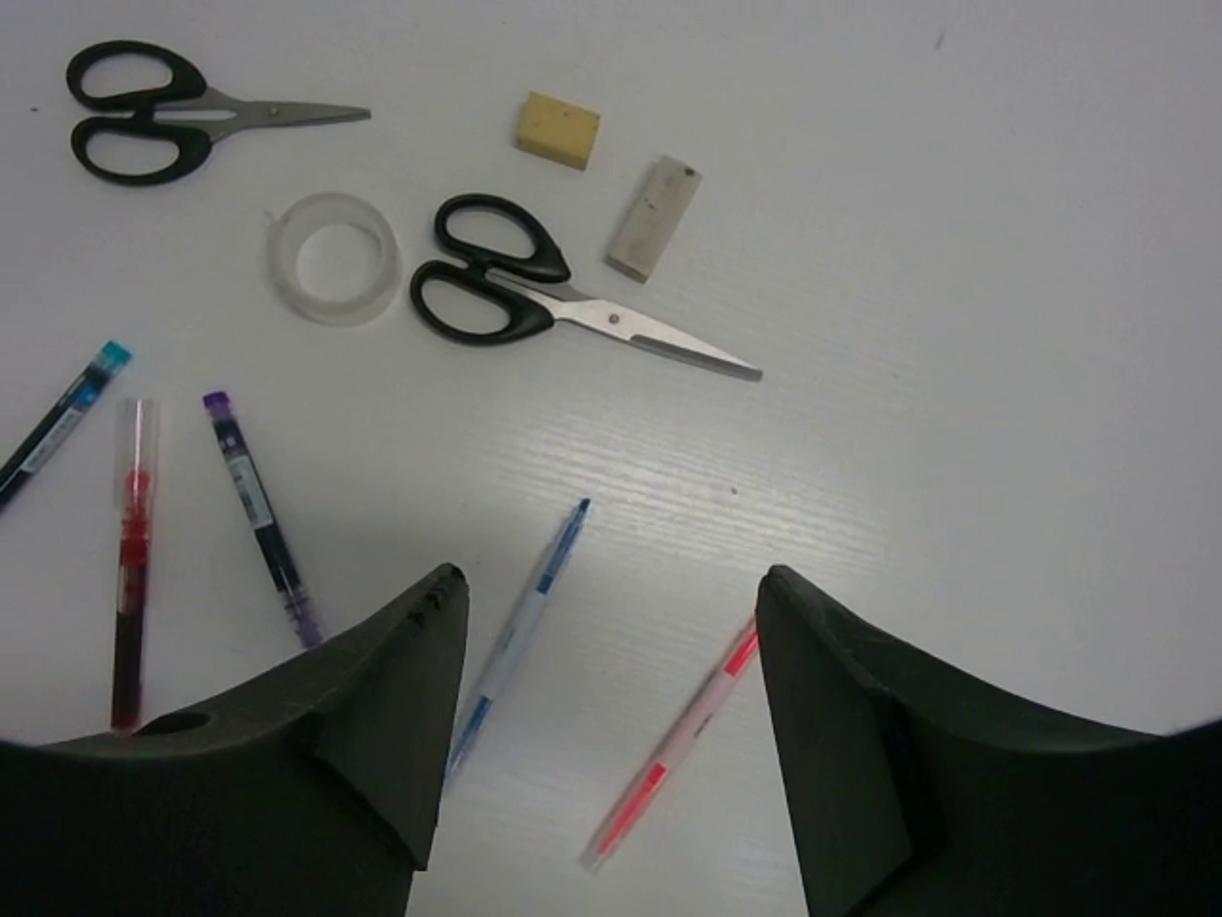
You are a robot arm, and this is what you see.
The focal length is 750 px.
Can you work out the 3D position of the beige eraser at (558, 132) relative to the camera? Please use x right, y down, z forward and give the numbers in centimetres.
(-2.7, -14.3, 32.2)
What translation vector, in centimetres, points from the camera to the tape roll? Axes: x right, y down, z forward.
(-12.0, -10.5, 30.7)
